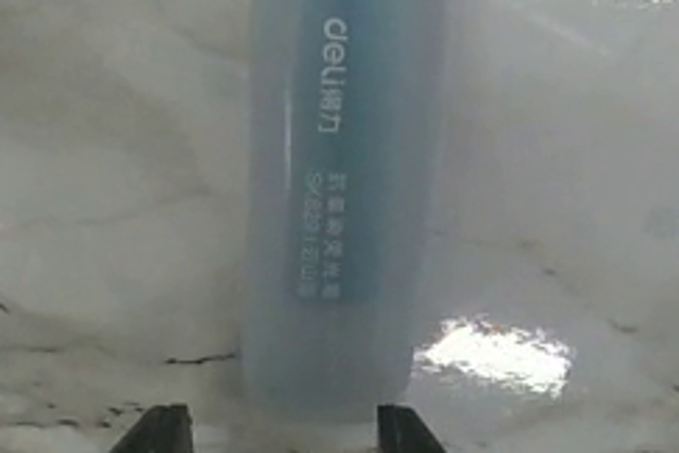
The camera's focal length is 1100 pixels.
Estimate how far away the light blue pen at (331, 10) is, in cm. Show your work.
Actual size ≈ 2.4 cm
Opposite edges: (251, 4), (447, 19)
Apparent size = sqrt((447 - 251)^2 + (19 - 4)^2) = 197 px
Depth = focal length * actual size / apparent size = 1100 * 2.4 / 197 = 13.4 cm
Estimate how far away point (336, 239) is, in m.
0.14
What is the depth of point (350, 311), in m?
0.15
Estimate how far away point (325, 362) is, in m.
0.15
